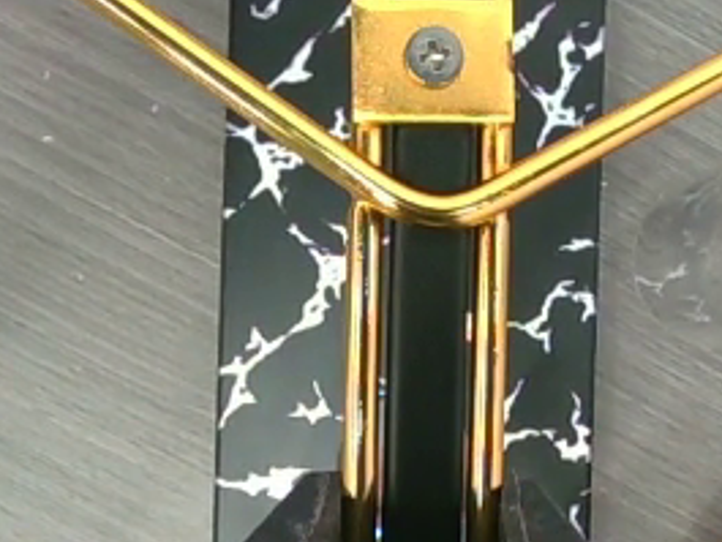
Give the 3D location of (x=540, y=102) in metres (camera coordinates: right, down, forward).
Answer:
(0.067, -0.062, 0.401)

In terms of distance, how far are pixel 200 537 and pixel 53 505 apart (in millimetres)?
57

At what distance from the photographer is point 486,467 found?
0.13 metres

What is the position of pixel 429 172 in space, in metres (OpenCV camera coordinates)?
(0.009, -0.012, 0.135)

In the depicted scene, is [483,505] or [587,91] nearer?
[483,505]

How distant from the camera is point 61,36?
0.43 m

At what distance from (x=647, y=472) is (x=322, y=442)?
0.13 m

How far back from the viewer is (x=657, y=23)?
42.2 cm

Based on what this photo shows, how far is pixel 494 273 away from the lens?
0.444ft

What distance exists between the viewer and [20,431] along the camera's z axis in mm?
414

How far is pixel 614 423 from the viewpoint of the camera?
41.0 cm

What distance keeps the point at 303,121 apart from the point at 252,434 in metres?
0.27

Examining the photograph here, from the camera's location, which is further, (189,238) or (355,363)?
(189,238)

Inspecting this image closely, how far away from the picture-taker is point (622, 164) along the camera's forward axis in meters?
0.42

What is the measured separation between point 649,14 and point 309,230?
15.9 centimetres

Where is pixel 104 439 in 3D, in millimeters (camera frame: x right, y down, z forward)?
(-98, 65, 413)

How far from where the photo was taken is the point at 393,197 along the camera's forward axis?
13.0 centimetres

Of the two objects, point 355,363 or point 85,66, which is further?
point 85,66

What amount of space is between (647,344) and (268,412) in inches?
5.86

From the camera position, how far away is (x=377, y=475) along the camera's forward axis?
0.13 meters

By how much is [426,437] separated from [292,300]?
266 mm
